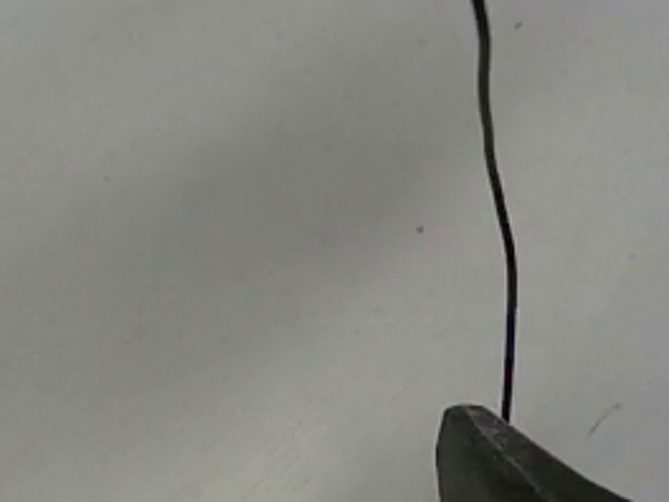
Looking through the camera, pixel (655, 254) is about 17 inches away.
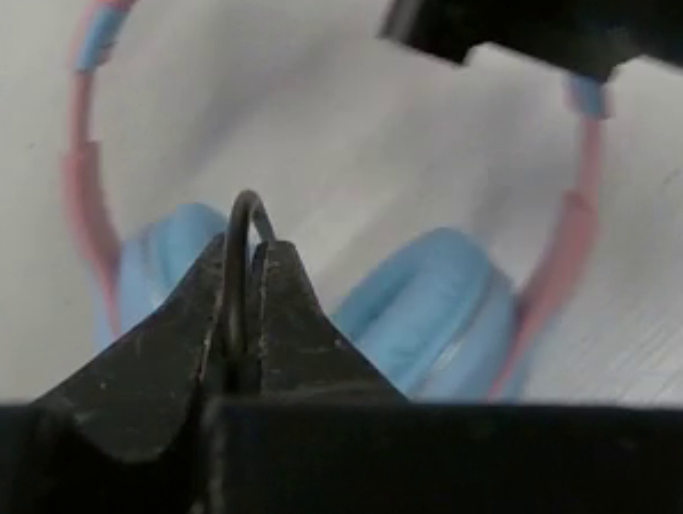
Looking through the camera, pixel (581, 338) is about 15 inches away.
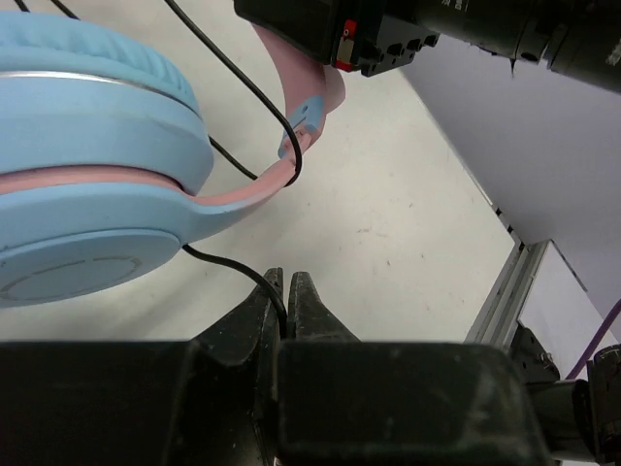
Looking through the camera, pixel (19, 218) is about 3 inches away.
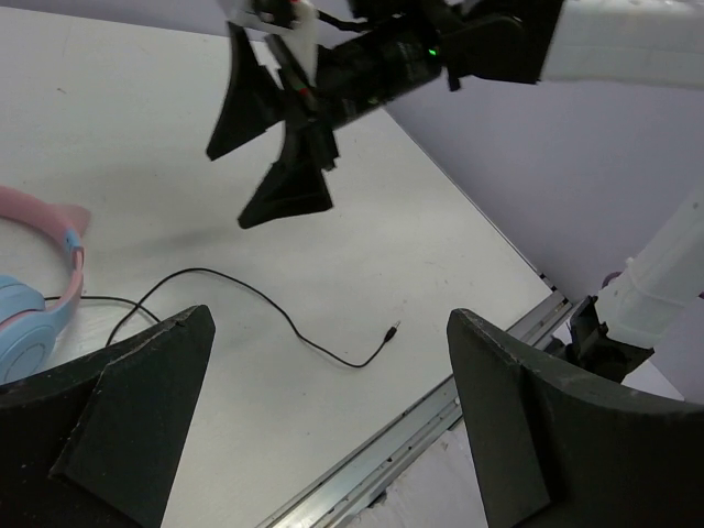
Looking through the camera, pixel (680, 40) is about 11 inches away.
